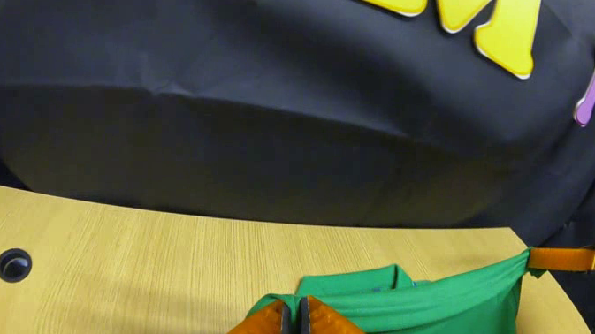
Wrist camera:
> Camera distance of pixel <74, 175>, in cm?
27.0 cm.
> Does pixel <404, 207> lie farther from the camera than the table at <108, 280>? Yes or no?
Yes.
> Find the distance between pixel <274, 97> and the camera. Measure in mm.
275 mm.
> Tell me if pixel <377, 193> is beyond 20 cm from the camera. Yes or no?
Yes.
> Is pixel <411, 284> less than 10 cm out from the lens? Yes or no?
No.
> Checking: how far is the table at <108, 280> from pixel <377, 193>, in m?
0.359 m.
